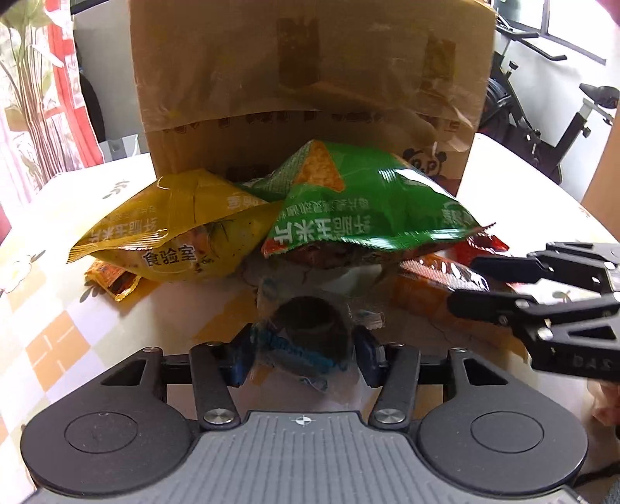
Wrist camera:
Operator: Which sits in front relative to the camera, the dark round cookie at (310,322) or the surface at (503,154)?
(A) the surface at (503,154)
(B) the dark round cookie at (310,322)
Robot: (B) the dark round cookie at (310,322)
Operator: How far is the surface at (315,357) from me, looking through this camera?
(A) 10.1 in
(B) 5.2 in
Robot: (B) 5.2 in
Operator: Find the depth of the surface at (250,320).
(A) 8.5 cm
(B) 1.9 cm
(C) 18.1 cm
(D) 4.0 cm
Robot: (C) 18.1 cm
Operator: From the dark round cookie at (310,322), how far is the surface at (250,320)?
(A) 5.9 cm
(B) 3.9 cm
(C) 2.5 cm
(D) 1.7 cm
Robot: (A) 5.9 cm
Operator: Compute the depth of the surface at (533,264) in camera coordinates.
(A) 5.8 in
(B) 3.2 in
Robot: (A) 5.8 in
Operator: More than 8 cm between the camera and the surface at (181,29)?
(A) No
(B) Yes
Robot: (B) Yes
